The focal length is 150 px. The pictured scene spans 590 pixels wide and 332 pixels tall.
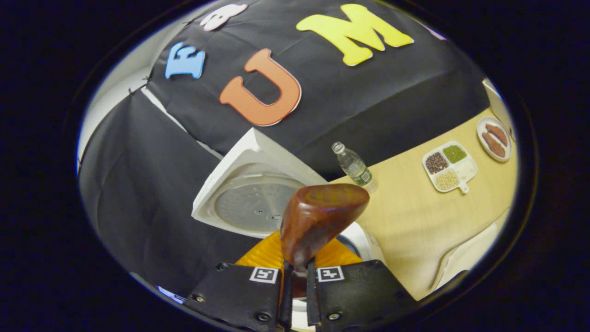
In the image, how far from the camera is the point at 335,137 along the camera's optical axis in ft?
1.712

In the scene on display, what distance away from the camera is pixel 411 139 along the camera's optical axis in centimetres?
44.6

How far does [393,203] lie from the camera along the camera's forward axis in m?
0.363

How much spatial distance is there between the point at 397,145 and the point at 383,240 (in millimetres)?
402

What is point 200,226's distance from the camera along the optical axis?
65.1 cm

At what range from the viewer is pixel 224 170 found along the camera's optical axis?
158 millimetres

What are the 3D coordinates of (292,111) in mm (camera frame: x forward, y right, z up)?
(489, -18, 225)

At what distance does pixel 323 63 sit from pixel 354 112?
218mm

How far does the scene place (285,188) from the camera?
0.653 feet

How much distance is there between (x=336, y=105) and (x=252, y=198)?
42.4 cm

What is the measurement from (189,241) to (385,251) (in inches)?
35.88

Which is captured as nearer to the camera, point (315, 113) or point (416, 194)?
point (416, 194)

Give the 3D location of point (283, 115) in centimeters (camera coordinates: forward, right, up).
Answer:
(49.7, -4.8, 21.2)

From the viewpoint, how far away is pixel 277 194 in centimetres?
20.7

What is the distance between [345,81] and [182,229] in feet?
3.571

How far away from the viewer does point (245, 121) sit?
0.511 metres

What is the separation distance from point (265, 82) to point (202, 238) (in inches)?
35.99

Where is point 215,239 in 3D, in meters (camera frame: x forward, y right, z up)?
(0.667, -0.466, -0.460)

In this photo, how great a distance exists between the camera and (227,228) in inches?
10.80

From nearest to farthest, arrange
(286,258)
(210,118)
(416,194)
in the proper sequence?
(286,258) < (416,194) < (210,118)

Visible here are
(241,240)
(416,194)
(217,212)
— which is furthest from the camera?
(241,240)

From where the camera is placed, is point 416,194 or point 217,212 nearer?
point 217,212

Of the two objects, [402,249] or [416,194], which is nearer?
[402,249]
